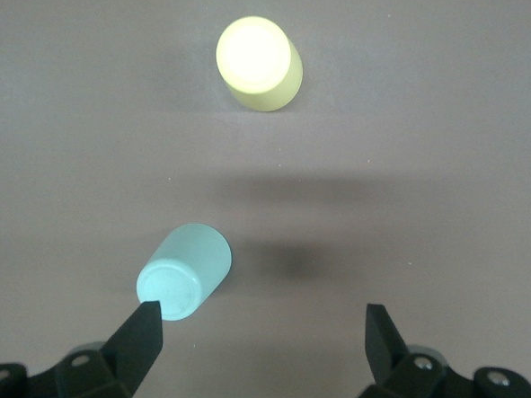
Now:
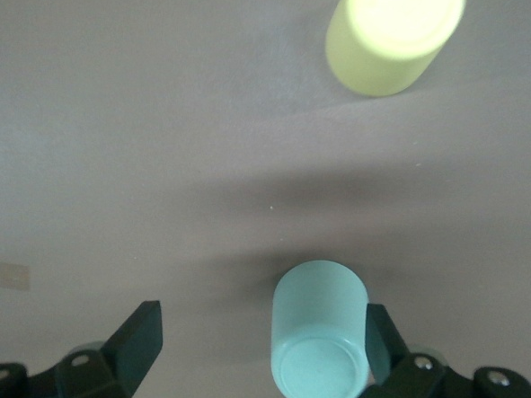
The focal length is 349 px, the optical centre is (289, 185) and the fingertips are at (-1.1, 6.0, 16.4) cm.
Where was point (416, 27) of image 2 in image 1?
[259, 73]
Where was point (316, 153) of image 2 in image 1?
[207, 144]
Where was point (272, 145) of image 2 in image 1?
[176, 132]
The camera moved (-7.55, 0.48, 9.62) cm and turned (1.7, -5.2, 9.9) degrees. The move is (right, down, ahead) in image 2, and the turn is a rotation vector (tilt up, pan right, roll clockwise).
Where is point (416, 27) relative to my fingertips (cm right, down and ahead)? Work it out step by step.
Match in image 1: (259, 73)
Lens distortion: small
With the camera's turn undone = (259, 73) rotated by (-1.7, 5.2, -9.9) degrees = (273, 89)
Shift in x = 273 - 416 = -143 px
Pixels from centre = 273 - 289 = -16 px
Depth = (focal length · move right - pixels from centre · move ahead) / shift = (349 · (-7.55) - (-16) · 9.62) / (-143) = (-2634.95 - (-153.92)) / (-143) = -2481.03 / (-143) = 17.3 cm
Right of the camera = (x - centre x) · depth / focal length = (416 - 289) · 17.3 / 349 = 6.3 cm
Down from the camera = (y - centre y) · depth / focal length = (27 - 185) · 17.3 / 349 = -7.8 cm
From the fingertips = (right, down, depth) - fingertips = (6.3, -7.8, 17.3) - (-1.1, 6.0, 16.4) = (7.4, -13.8, 0.9) cm
If I closed now, would that point be between the fingertips? no
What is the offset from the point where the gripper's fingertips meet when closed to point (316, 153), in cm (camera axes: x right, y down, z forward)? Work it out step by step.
Match in image 1: (207, 144)
Lens distortion: small
With the camera's turn undone = (207, 144) rotated by (-1.7, 5.2, -9.9) degrees = (235, 167)
Shift in x = 235 - 316 = -81 px
Pixels from centre = 235 - 289 = -54 px
Depth = (focal length · move right - pixels from centre · move ahead) / shift = (349 · (-7.55) - (-54) · 9.62) / (-81) = (-2634.95 - (-519.48)) / (-81) = -2115.47 / (-81) = 26.1 cm
Right of the camera = (x - centre x) · depth / focal length = (316 - 289) · 26.1 / 349 = 2.0 cm
Down from the camera = (y - centre y) · depth / focal length = (153 - 185) · 26.1 / 349 = -2.4 cm
From the fingertips = (right, down, depth) - fingertips = (2.0, -2.4, 26.1) - (-1.1, 6.0, 16.4) = (3.1, -8.4, 9.7) cm
If I closed now, would that point be between the fingertips? no
